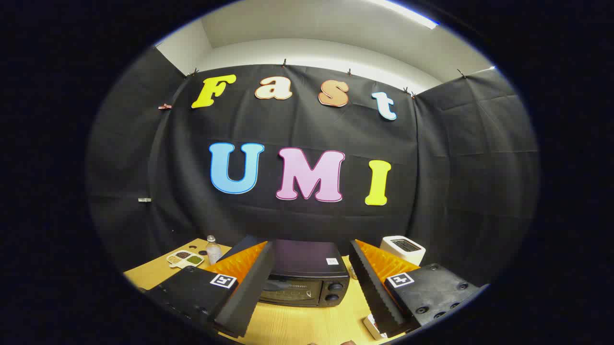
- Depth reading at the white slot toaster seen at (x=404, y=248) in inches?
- Roughly 18.2in
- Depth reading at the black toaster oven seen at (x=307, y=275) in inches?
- Roughly 11.7in
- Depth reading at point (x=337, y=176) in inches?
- Roughly 34.5in
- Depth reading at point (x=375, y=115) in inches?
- Roughly 37.6in
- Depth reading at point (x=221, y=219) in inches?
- Roughly 29.9in
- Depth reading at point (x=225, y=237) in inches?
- Roughly 29.6in
